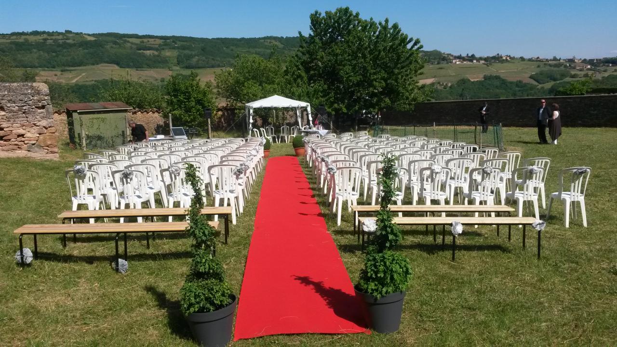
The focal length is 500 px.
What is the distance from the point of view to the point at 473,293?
4.86 metres

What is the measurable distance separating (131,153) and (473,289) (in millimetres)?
7267

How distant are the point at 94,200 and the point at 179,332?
434 centimetres

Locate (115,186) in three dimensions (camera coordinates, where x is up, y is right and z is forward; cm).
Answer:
(-21, -306, 789)

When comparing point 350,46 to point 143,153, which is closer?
point 143,153

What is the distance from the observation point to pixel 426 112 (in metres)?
33.0

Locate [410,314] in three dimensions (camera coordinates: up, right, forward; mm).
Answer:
(-1251, 902, 4395)

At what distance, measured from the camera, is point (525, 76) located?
7775 centimetres

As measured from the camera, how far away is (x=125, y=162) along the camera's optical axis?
898cm

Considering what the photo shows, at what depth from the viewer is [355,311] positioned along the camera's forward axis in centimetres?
440

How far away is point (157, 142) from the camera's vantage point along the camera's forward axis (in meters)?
14.5

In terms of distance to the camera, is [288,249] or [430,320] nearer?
[430,320]

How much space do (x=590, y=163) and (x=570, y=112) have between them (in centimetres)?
1458

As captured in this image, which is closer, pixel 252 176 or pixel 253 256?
pixel 253 256

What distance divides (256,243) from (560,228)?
14.5ft

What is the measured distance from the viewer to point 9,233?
705 centimetres

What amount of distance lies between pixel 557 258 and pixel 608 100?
22.3m

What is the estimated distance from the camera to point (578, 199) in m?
7.29

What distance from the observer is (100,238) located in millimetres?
7000

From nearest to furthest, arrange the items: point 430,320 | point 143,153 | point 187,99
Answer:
point 430,320 → point 143,153 → point 187,99

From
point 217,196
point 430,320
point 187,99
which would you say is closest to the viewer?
point 430,320

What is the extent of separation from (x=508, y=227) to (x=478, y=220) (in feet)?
2.74

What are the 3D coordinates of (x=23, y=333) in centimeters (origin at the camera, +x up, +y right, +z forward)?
(-136, -243, 424)
